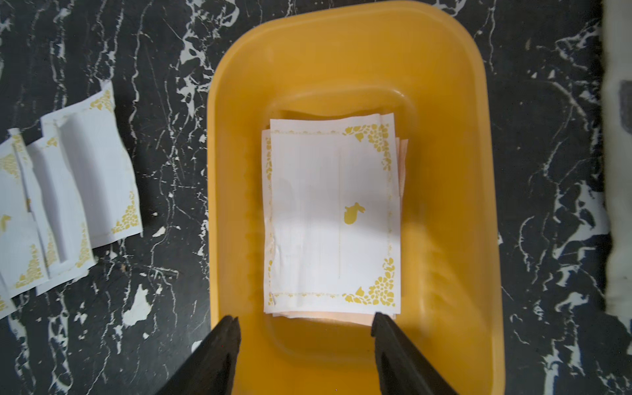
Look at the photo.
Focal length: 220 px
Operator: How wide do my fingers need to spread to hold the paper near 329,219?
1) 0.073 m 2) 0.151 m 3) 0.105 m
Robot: 3
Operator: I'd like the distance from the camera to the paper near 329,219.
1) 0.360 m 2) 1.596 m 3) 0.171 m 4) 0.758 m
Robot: 3
